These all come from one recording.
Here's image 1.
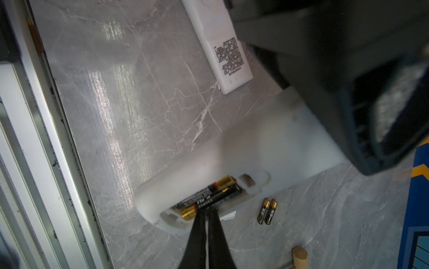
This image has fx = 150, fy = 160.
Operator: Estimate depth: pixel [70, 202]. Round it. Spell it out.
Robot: twenty centimetres
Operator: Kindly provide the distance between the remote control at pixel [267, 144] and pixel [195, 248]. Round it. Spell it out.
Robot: five centimetres
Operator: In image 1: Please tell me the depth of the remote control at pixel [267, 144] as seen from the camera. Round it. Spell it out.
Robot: seven centimetres
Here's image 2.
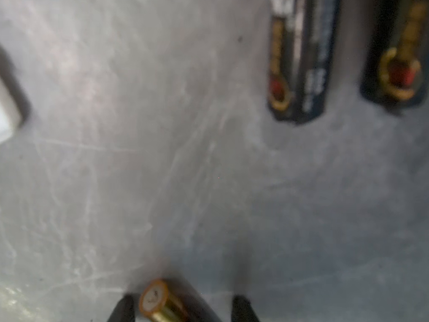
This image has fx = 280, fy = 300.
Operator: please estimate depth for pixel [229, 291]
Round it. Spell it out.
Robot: nine centimetres
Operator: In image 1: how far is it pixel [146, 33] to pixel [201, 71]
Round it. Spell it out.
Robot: eight centimetres
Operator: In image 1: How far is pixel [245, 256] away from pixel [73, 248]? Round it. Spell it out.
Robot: twenty-eight centimetres
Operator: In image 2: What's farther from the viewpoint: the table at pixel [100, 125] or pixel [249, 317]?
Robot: pixel [249, 317]
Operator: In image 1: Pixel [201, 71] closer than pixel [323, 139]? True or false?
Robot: false
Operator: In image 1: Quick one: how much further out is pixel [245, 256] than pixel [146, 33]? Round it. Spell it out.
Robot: ten centimetres
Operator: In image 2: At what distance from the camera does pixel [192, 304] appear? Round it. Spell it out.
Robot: ten centimetres
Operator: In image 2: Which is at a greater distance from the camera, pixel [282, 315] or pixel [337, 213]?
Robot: pixel [282, 315]
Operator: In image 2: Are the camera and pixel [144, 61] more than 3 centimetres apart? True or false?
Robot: true
